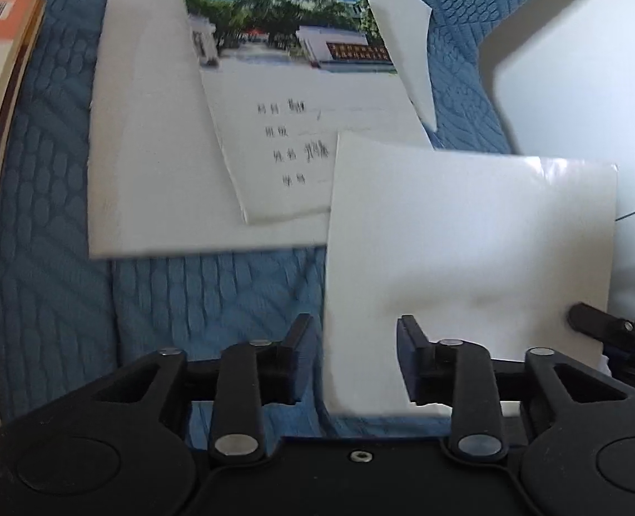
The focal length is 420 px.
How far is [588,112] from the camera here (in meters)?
0.39

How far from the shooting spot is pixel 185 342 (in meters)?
0.18

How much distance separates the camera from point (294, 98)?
0.25 m

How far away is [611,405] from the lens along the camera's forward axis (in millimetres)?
61

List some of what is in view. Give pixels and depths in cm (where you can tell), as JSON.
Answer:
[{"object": "plain white rectangle", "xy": [467, 274]}, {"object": "blue quilted bedspread", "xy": [56, 184], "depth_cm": 16.4}, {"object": "large white sheet", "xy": [150, 151], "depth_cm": 19.2}]

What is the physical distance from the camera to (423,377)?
99 mm

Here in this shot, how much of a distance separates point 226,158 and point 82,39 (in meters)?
0.11

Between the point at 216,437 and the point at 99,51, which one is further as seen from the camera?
the point at 99,51

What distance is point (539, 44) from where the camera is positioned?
0.43 m

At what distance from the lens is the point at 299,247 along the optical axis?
224 mm

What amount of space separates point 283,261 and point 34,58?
0.592 feet

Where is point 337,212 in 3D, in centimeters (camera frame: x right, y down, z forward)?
(1.1, -2.6, 24.1)

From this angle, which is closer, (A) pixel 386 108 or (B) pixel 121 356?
(B) pixel 121 356

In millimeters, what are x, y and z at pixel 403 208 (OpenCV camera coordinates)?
(54, -31, 260)

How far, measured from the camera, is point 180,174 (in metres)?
0.20

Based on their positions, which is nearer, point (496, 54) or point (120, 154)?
point (120, 154)

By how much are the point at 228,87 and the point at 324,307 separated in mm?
137

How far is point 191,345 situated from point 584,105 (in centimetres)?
48.0
